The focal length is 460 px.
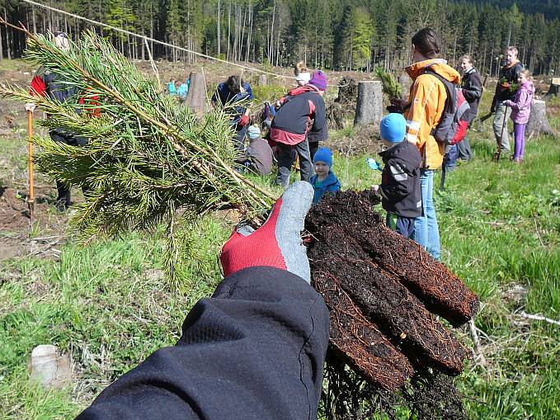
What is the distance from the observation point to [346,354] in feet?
4.55

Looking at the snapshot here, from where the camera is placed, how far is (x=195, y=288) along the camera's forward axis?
11.8 feet

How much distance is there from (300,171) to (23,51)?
5.25m

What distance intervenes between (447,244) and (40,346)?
3700 mm

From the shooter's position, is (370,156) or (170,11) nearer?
(370,156)

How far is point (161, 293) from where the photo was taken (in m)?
3.69

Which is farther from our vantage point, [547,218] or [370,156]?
[370,156]

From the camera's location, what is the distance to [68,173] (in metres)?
1.78

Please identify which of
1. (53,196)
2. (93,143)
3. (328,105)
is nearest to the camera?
(93,143)

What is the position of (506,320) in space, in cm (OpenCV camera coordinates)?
(163, 79, 336)

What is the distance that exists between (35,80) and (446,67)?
143 inches

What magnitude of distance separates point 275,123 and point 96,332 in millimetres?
3949

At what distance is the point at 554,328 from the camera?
3193mm

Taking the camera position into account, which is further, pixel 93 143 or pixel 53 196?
pixel 53 196

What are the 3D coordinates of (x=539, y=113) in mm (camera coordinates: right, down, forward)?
(6879, -2560, 12407)

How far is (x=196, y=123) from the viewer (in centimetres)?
193

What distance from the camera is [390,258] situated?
1.57 metres

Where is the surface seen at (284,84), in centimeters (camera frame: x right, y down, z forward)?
(16, -495, 1810)

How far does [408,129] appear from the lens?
433 cm

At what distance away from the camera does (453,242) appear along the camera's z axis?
4687mm

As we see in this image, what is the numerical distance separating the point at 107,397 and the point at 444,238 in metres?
4.67

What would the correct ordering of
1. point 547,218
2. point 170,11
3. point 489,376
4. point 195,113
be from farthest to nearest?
point 170,11 > point 547,218 > point 489,376 > point 195,113

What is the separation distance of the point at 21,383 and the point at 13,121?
1642 cm
